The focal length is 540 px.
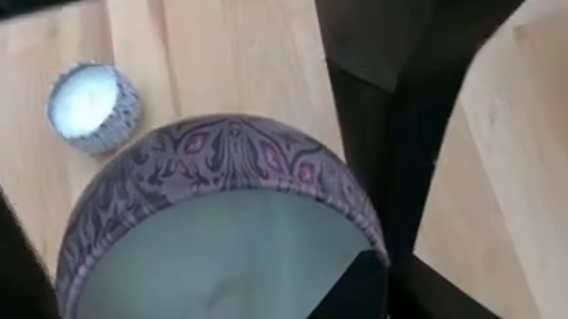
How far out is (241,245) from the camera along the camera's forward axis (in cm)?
9.8

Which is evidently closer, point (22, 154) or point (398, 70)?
point (398, 70)

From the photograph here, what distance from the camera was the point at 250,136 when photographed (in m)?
0.099

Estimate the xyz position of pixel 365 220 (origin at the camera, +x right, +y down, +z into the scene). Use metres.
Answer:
(0.015, 0.012, 0.099)

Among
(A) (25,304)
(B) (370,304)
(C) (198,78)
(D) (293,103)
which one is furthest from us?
(C) (198,78)

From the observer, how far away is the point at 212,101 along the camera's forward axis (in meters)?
0.392

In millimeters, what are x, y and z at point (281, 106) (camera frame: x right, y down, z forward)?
(-1, -36, 373)

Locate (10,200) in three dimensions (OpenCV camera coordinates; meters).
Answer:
(-0.205, 0.032, 0.418)

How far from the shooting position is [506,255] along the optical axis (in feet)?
0.968

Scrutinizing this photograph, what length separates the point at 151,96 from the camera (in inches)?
16.12

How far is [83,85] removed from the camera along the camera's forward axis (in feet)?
1.268

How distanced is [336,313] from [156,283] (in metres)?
0.039

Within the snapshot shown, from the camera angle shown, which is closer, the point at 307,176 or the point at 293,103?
the point at 307,176

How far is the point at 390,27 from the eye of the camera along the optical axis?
0.091m

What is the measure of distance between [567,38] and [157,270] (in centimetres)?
32.0

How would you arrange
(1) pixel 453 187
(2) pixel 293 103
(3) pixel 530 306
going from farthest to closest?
(2) pixel 293 103 → (1) pixel 453 187 → (3) pixel 530 306

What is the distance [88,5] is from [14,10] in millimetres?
412

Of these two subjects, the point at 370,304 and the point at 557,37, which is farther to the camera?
the point at 557,37

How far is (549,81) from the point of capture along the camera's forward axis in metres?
0.320

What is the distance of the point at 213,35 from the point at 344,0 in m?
0.316

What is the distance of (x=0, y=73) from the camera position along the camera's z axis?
0.464m

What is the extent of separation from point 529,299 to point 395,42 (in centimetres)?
24.7
